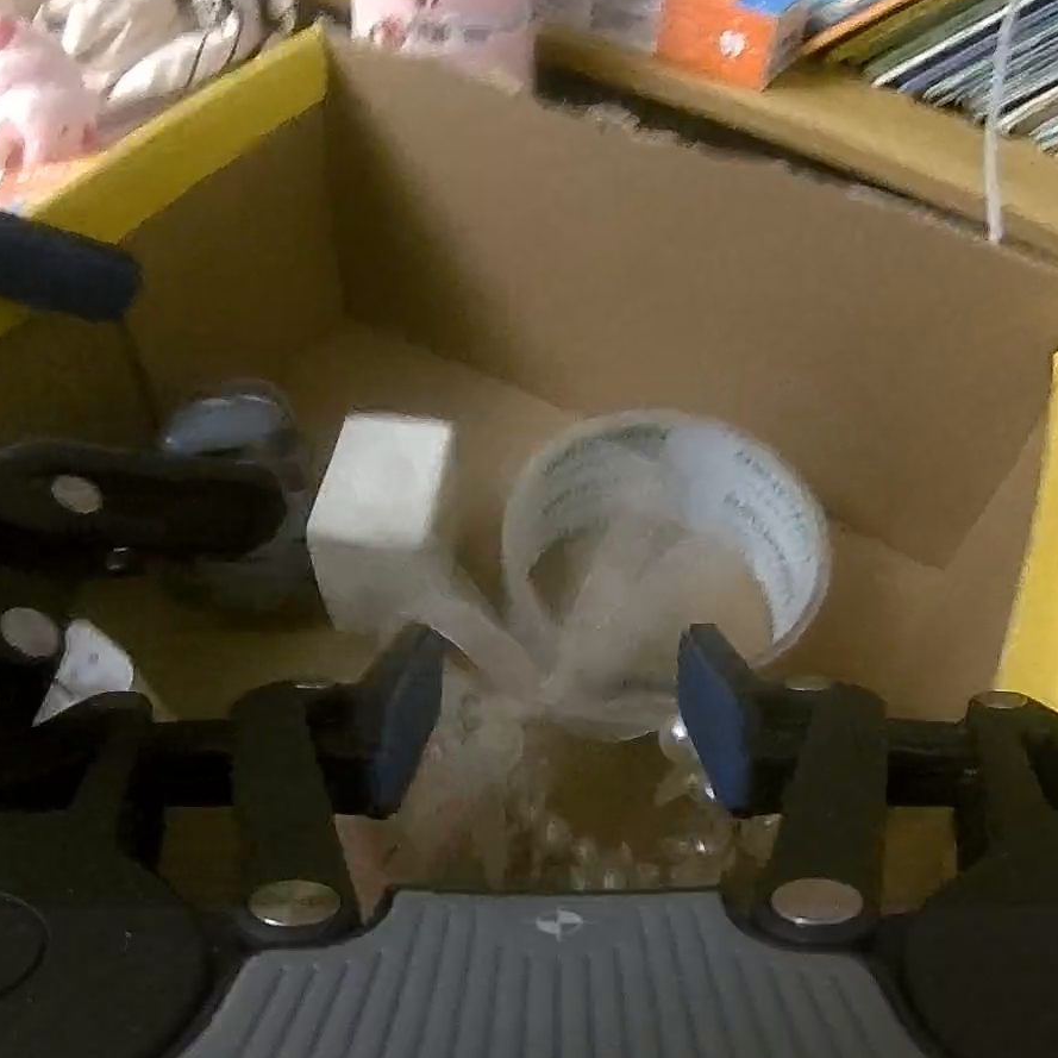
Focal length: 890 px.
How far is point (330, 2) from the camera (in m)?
0.479
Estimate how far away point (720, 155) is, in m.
0.211
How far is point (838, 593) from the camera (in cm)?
25.8
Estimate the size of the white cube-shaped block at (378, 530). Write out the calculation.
True size ≈ 5.8 cm
Edges: (376, 631), (381, 413)
Size in pixels = √((381 - 376)² + (631 - 413)²) = 218 px
